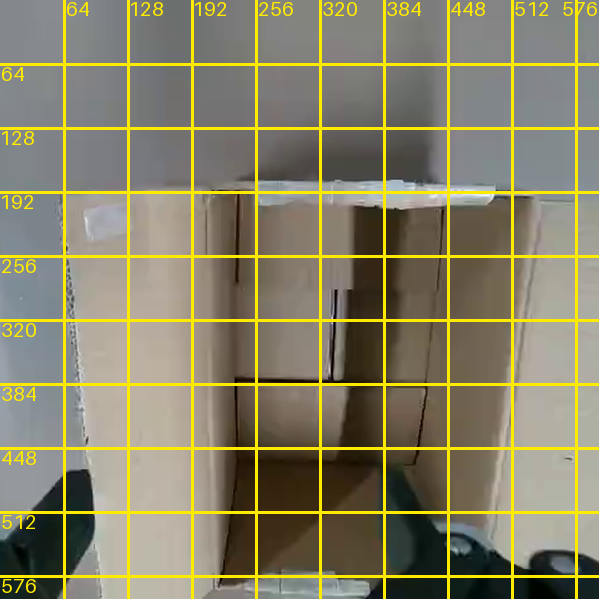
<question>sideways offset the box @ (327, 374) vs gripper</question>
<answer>Estimate: 0.075 m right.</answer>
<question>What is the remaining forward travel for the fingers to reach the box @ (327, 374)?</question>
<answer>0.378 m more.</answer>
